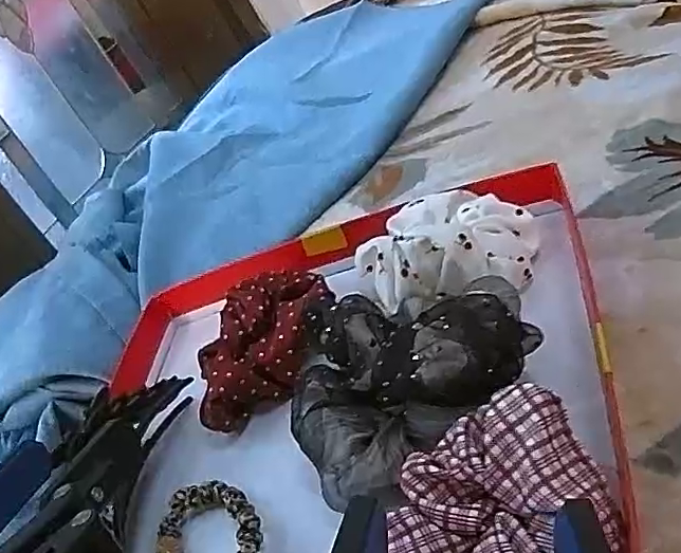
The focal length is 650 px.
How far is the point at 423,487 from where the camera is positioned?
0.190m

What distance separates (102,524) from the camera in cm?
16.2

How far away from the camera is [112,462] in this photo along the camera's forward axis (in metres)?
0.213

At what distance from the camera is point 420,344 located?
230 millimetres

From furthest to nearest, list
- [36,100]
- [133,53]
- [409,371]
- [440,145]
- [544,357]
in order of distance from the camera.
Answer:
[133,53], [36,100], [440,145], [544,357], [409,371]

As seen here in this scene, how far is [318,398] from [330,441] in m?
0.017

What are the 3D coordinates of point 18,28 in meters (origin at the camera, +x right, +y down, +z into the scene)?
(-0.560, -0.424, 0.952)

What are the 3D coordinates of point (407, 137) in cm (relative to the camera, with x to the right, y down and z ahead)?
(4.9, -10.7, 49.5)

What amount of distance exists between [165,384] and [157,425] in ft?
0.117

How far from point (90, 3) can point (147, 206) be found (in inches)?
28.03

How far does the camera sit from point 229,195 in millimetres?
528

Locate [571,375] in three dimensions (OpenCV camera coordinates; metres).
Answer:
(0.091, 0.039, 0.243)

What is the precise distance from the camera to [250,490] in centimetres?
28.1

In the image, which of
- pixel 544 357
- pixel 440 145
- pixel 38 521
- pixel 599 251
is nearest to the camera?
pixel 38 521

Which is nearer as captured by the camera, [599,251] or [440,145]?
[599,251]

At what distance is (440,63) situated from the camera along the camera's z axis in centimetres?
54.4

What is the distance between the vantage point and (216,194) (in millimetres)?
541

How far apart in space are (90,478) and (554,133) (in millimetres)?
338

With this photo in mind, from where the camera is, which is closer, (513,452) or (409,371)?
(513,452)

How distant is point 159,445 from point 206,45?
1.023 meters

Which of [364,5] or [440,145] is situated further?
[364,5]

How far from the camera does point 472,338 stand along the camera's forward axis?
22.0 centimetres

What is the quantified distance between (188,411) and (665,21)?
47.1 centimetres
